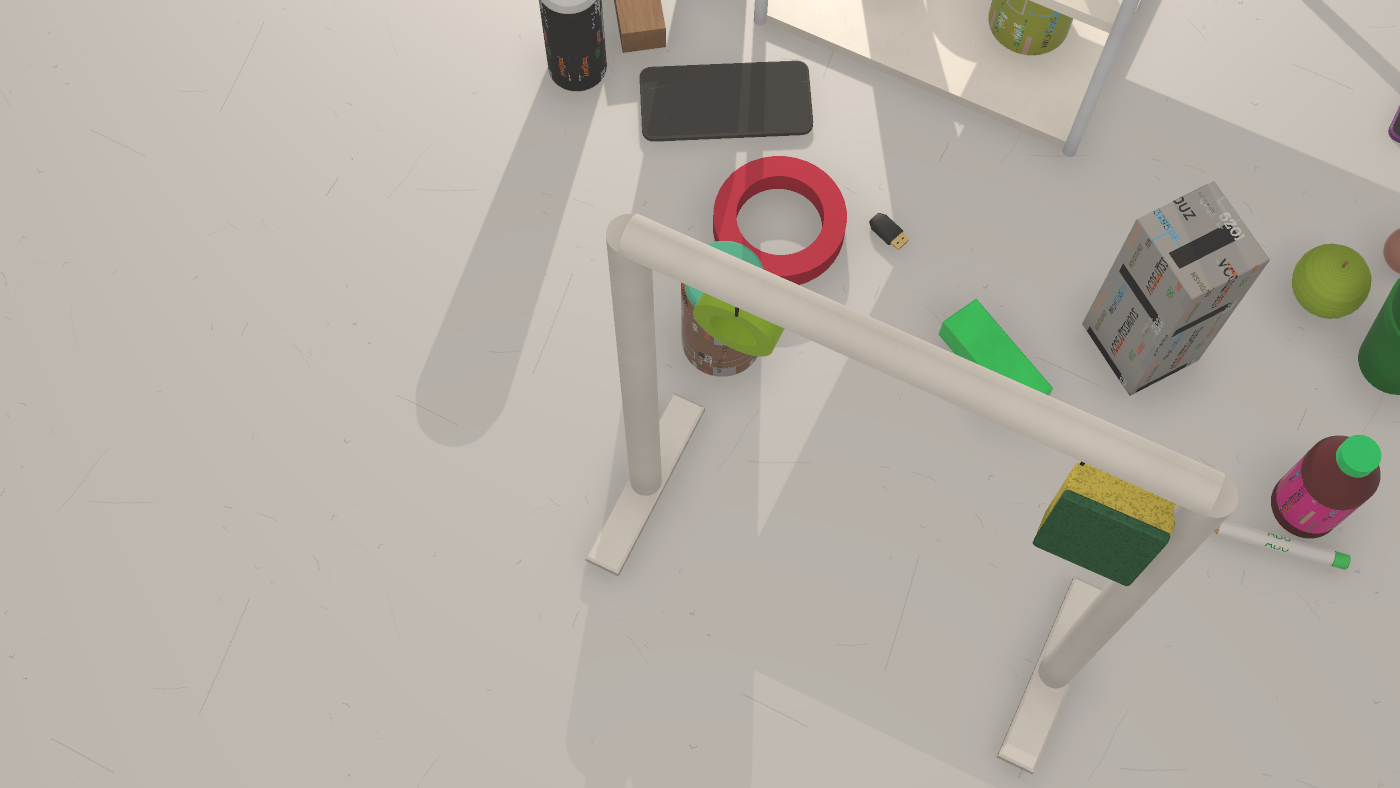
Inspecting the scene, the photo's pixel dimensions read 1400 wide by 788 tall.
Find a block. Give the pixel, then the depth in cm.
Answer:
[989, 346], 148.1 cm

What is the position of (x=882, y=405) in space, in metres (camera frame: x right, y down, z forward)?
(0.154, 0.010, 1.495)

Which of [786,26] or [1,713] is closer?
[1,713]

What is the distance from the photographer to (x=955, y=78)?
159.5cm

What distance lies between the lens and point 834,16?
5.306 ft

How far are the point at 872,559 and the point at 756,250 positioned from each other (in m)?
0.283

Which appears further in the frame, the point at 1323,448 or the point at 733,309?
the point at 1323,448

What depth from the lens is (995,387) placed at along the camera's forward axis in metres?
0.984

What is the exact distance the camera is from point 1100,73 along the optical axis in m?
1.450

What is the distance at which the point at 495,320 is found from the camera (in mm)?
1521

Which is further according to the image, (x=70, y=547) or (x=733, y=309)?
(x=70, y=547)

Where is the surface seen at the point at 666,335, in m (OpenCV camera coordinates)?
(-0.029, -0.050, 1.517)

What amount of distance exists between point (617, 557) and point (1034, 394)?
0.531m

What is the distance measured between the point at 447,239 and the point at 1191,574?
68.8 cm

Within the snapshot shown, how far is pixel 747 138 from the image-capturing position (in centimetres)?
158.6

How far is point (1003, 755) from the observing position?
4.524 feet

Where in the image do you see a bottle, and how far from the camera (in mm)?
[1327, 485], 1367 mm

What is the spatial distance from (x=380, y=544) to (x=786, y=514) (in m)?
0.333

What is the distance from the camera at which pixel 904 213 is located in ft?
5.117
